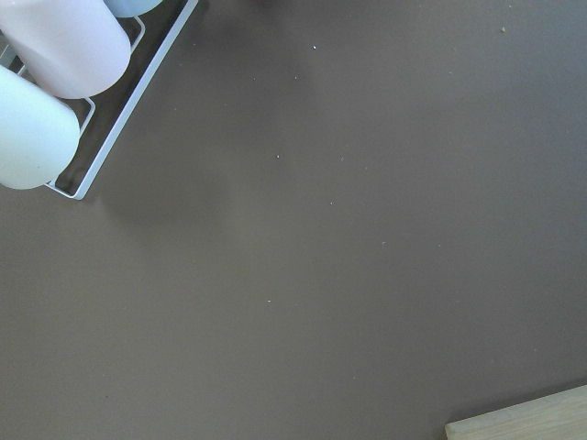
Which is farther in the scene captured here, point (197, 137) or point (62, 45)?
point (197, 137)

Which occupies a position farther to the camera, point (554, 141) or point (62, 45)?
point (554, 141)

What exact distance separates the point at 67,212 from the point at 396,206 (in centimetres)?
30.8

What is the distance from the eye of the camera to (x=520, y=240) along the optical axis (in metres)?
0.39

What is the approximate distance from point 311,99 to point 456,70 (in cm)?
14.2

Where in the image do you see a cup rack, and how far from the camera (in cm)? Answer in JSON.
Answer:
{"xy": [112, 137], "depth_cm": 39.8}

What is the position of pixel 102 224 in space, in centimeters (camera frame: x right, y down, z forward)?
(-17.9, 0.2, 39.8)

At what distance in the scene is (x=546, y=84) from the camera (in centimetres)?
40.6

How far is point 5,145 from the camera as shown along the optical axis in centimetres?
28.0

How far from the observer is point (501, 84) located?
0.41 m

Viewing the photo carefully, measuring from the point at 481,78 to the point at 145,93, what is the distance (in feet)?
1.06

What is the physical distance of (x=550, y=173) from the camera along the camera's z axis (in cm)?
39.9

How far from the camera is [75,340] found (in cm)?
38.8

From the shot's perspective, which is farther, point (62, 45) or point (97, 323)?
point (97, 323)

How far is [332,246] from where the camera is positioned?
39.4cm

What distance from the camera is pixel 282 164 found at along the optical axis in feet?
1.32

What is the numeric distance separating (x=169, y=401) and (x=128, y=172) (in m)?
0.21

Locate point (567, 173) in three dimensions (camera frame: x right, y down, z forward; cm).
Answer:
(25.6, -4.6, 39.9)
